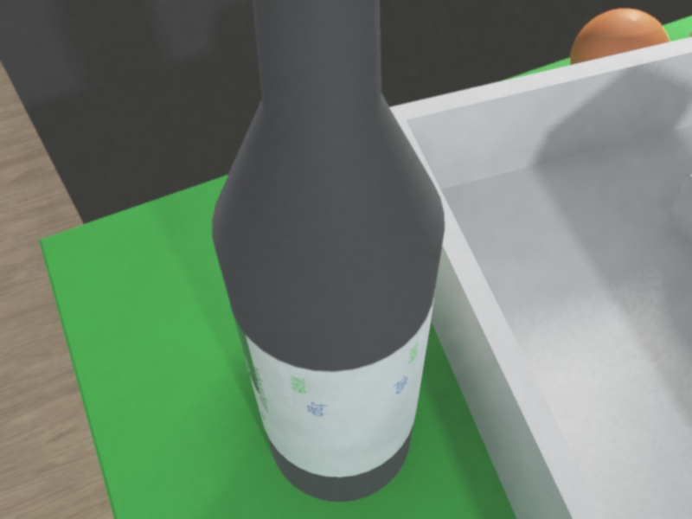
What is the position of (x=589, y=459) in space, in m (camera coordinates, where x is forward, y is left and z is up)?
(0.380, -0.126, -0.103)

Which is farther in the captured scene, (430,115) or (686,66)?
(686,66)

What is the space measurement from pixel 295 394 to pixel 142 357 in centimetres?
18.0

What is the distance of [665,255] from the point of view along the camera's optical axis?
0.451 meters

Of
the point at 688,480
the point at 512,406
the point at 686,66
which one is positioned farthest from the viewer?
the point at 686,66

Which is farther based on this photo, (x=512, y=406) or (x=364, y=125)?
(x=512, y=406)

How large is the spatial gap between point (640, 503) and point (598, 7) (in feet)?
2.837

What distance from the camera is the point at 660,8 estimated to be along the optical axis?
111.5 cm

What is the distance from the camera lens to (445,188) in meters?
0.483

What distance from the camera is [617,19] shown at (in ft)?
1.586

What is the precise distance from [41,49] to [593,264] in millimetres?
579

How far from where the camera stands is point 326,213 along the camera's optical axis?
0.200 m

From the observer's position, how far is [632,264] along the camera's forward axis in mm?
447

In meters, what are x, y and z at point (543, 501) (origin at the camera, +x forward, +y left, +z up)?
(0.321, -0.086, -0.105)

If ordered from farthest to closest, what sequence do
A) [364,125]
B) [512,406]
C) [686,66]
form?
1. [686,66]
2. [512,406]
3. [364,125]

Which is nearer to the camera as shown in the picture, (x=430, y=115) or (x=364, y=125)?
(x=364, y=125)

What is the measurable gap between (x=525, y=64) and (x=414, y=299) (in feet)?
3.057

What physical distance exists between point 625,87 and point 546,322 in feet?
0.515

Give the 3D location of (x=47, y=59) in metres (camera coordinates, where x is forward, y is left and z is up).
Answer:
(0.747, 0.303, 0.203)

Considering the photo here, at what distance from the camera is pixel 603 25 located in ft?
1.595

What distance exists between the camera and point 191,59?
2.698 feet

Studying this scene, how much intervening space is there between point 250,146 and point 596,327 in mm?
286

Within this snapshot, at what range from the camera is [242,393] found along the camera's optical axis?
1.333 feet
